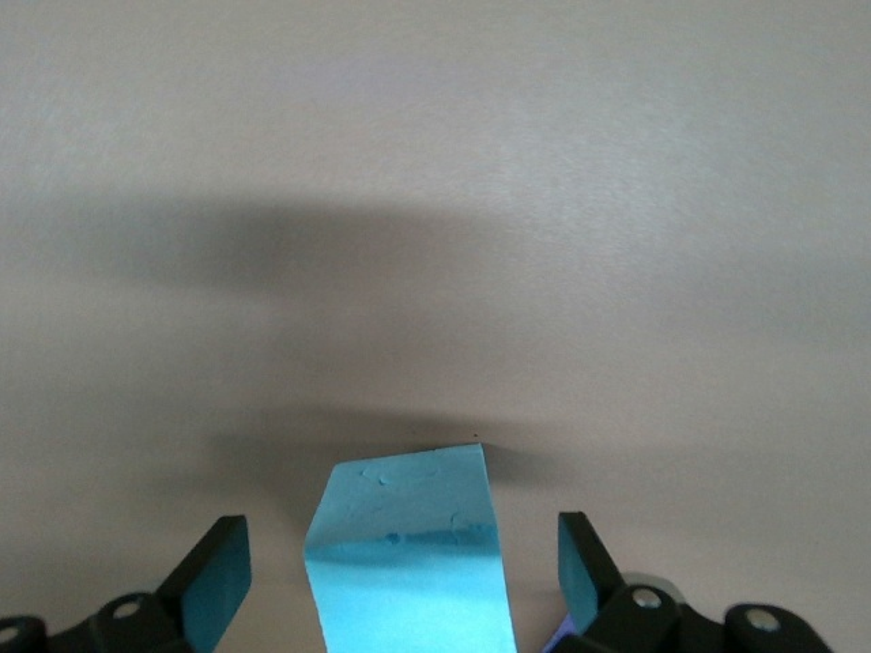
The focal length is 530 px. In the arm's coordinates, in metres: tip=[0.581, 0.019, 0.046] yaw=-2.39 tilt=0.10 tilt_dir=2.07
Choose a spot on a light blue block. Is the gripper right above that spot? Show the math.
Light blue block: pixel (403, 557)
Where the gripper would land: (404, 520)
Offset right in the picture ≈ 0.001 m
Offset up in the picture ≈ -0.005 m
Picture right, in the arm's axes = (cos(yaw), sin(yaw)) = (cos(-2.39), sin(-2.39)) = (-0.731, -0.683)
Picture up, in the arm's axes = (-sin(yaw), cos(yaw)) = (0.683, -0.731)
Move = offset right × picture right + offset up × picture up = 0.001 × (-0.731, -0.683) + (-0.005) × (0.683, -0.731) = (-0.004, 0.003) m
Goal = tip + move = (0.581, 0.019) + (-0.004, 0.003) = (0.577, 0.022) m
Length of the move = √((-0.004)² + 0.003²) = 0.005 m
Lined up (within 0.02 m)? 0.005 < 0.02, so yes
